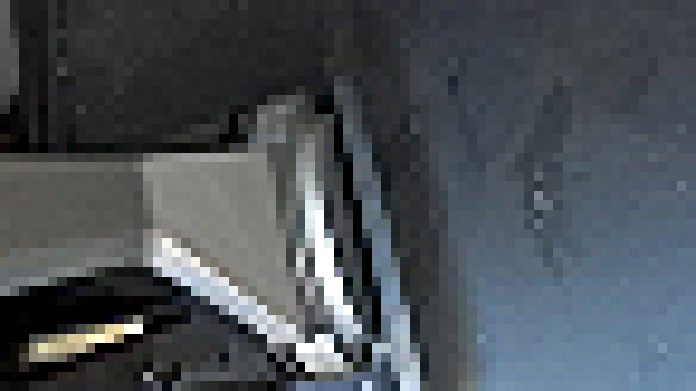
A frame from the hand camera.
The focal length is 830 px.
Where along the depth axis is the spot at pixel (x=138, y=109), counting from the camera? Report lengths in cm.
Approximately 46.3 cm.
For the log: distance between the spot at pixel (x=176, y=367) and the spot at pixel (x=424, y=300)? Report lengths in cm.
16.2 cm or so.
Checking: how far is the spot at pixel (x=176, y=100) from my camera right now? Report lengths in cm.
It's 45.9 cm away.
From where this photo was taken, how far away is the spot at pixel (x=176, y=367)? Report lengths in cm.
26.0 cm from the camera.
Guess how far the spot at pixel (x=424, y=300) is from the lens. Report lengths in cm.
39.5 cm or so.
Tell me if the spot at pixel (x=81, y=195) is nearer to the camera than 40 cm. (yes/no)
Yes
